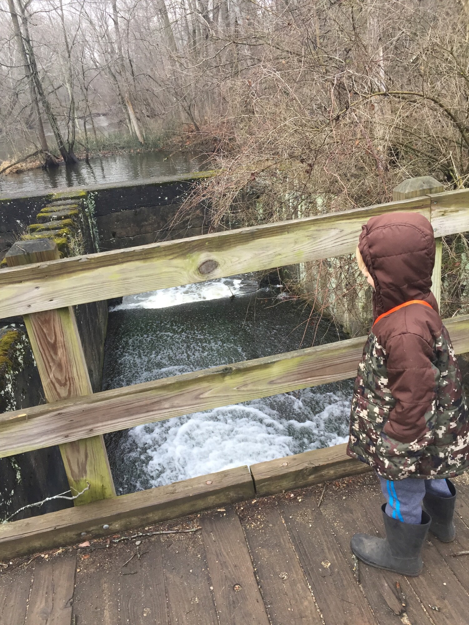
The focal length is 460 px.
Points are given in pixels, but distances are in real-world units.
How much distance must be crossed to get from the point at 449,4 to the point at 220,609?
6422mm

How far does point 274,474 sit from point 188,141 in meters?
16.1

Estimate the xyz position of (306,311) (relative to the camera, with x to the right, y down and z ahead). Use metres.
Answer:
(1.21, -0.02, 7.77)

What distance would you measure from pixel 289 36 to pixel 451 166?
2828 millimetres

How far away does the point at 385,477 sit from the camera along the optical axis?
1536mm

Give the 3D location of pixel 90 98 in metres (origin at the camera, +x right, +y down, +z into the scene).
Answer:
(-7.86, -11.72, 25.16)

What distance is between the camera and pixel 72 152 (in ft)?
66.0

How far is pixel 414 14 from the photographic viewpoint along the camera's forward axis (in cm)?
488

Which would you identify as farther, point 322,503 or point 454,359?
point 322,503

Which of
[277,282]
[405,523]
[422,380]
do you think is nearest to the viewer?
[422,380]

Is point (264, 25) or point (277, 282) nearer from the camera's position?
point (264, 25)

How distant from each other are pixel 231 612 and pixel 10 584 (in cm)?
88

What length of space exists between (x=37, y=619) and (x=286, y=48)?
5970mm

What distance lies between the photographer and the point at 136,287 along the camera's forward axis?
5.72ft

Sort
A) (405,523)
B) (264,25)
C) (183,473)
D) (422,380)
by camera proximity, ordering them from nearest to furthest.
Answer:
1. (422,380)
2. (405,523)
3. (183,473)
4. (264,25)

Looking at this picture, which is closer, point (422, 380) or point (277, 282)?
point (422, 380)

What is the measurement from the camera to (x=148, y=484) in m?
4.64

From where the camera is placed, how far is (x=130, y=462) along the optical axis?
4.92 meters

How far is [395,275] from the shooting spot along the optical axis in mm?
1411

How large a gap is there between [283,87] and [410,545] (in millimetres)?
4801

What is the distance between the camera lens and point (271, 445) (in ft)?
16.3

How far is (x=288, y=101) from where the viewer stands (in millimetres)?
4980

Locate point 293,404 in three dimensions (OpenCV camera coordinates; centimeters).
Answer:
(71, 112, 559)
